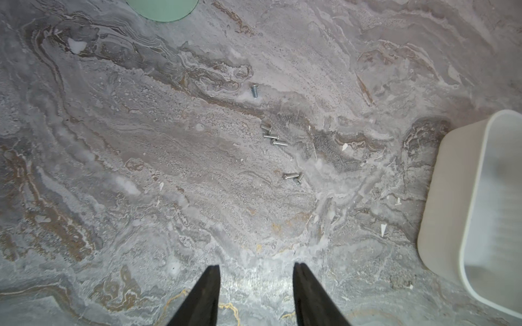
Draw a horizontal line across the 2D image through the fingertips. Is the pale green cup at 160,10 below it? no
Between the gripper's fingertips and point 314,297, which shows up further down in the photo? point 314,297
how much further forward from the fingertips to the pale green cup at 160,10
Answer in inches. 9.1 in
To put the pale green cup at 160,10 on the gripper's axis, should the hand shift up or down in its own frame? up
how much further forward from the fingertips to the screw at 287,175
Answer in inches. 6.3 in
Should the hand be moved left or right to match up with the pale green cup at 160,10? left
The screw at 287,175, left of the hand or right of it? right
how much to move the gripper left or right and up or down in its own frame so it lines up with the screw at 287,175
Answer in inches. 1.7 in right; 1.5 in down
